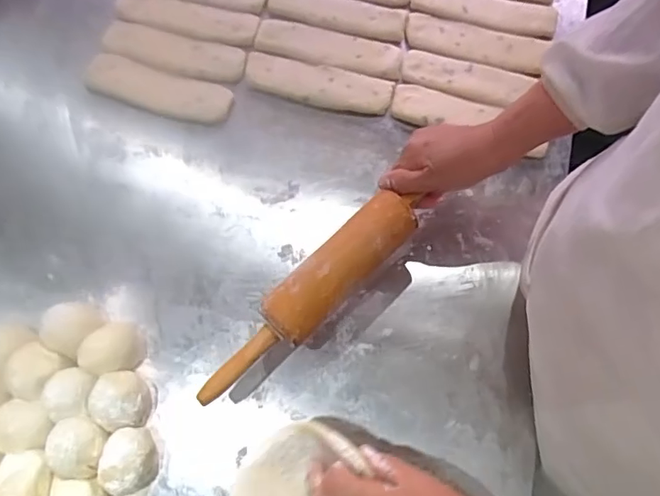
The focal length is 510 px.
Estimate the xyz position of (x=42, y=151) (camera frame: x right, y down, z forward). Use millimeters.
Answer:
(-1197, -400, 2125)

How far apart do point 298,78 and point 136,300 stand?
0.325 m

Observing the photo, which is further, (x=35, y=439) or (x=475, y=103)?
(x=475, y=103)

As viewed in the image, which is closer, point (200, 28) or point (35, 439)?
point (35, 439)

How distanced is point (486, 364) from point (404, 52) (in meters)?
0.386

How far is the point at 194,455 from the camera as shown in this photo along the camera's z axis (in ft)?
1.660

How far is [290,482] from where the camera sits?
1.417ft

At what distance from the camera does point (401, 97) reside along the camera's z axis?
24.51 inches

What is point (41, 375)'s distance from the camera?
485 millimetres

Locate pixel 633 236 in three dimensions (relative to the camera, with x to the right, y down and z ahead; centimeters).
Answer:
(14.3, -0.5, 24.0)

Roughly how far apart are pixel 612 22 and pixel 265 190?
1.210 feet

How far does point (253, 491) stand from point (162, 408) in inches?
5.74

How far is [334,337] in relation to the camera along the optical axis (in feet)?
1.755

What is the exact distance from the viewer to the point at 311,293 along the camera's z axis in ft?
1.473

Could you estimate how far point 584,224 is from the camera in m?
0.299

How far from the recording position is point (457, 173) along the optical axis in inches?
18.44

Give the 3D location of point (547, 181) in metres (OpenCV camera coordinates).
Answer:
(0.251, -0.077, 0.590)

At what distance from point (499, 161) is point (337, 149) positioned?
0.208 metres

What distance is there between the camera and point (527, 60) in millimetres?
627

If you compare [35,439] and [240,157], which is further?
[240,157]

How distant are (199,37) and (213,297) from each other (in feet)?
1.116
